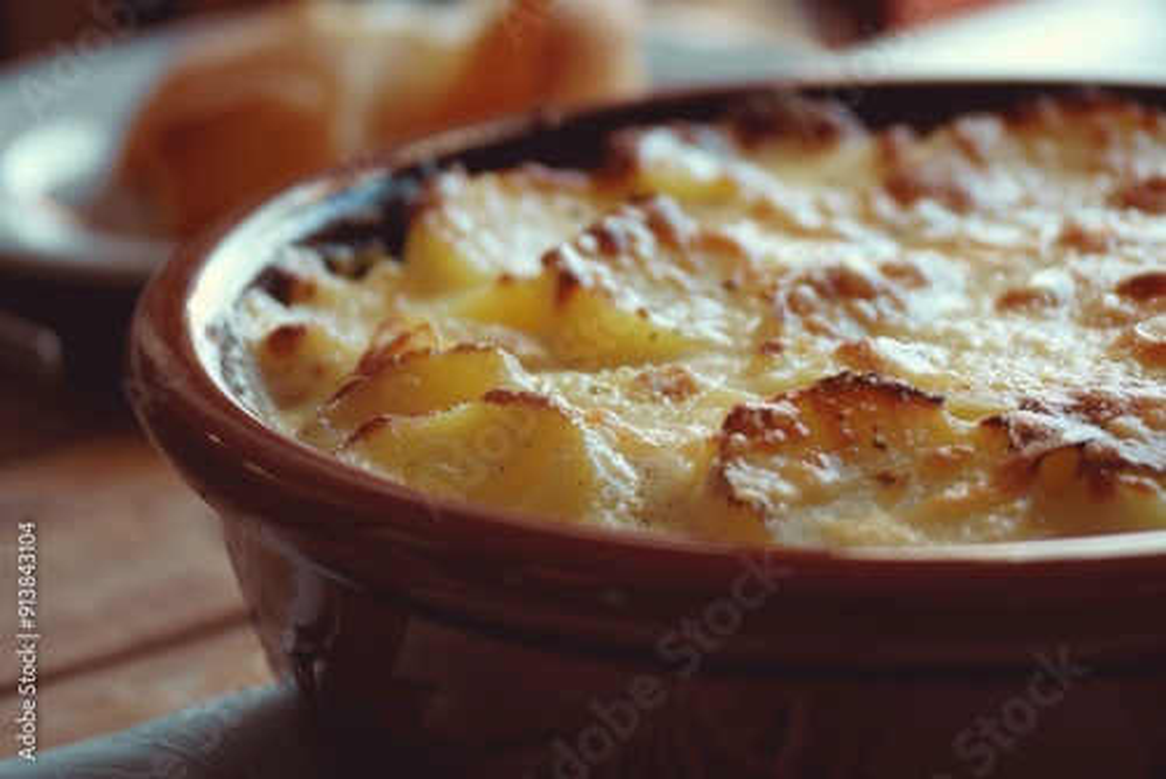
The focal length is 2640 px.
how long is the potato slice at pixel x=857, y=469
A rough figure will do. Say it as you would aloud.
Two inches
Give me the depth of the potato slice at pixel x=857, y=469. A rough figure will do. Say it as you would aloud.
Seventeen inches
